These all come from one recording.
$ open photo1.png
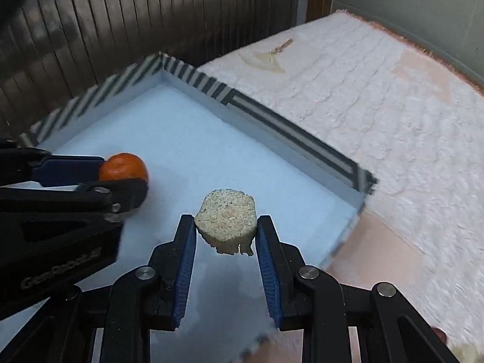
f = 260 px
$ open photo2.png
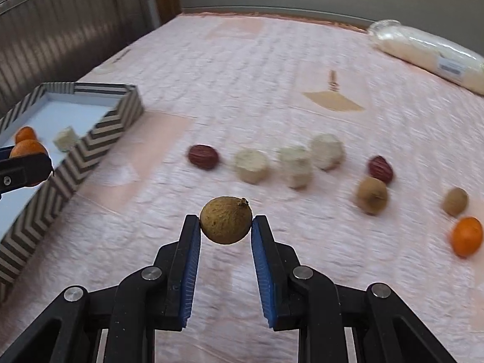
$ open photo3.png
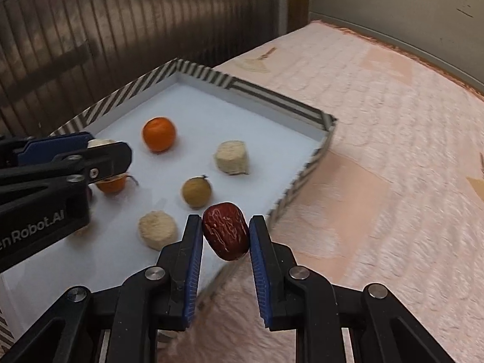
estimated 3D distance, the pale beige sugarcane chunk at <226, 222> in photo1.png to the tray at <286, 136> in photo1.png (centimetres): 9.3
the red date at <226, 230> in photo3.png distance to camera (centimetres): 11.2
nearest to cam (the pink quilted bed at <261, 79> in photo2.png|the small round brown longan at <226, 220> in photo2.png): small round brown longan
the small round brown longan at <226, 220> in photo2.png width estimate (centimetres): 2.4
